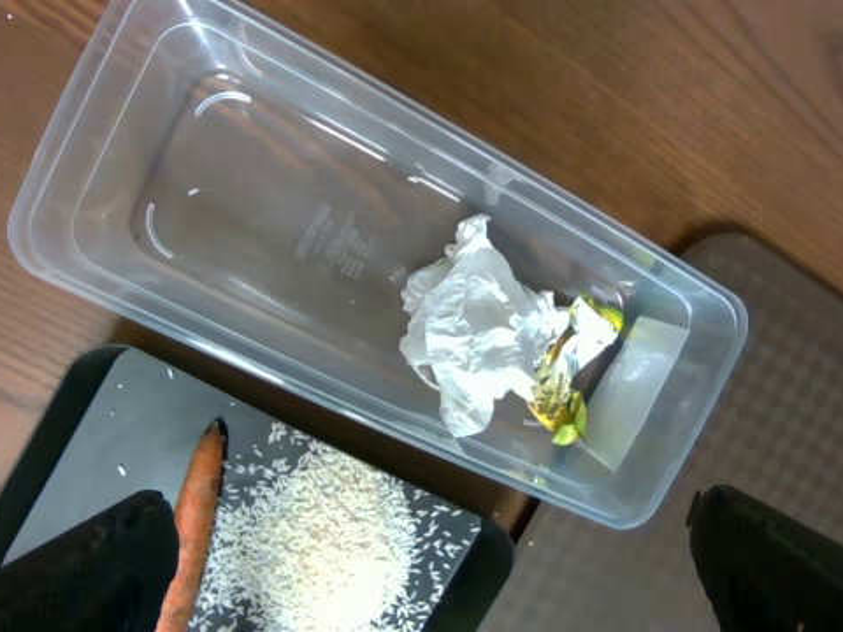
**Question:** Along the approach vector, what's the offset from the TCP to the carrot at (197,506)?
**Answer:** Approximately 17.2 centimetres

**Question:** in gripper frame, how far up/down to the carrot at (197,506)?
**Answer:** 16.7 centimetres down

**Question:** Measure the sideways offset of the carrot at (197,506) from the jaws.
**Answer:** 13.1 centimetres left

